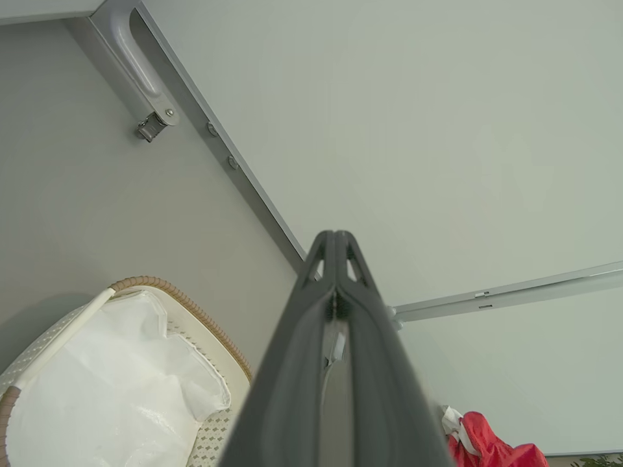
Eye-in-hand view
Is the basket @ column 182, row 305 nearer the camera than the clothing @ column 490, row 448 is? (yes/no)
Yes

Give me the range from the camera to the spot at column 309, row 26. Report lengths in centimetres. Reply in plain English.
In camera coordinates, the spot at column 309, row 26 has a depth of 55.9 centimetres.

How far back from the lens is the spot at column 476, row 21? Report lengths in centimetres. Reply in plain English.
The estimated depth of the spot at column 476, row 21 from the camera is 49.4 centimetres.

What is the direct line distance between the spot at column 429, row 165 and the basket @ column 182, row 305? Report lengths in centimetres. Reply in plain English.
Measured in 3D, the distance from the spot at column 429, row 165 to the basket @ column 182, row 305 is 54.3 centimetres.

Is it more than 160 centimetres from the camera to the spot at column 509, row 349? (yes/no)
No

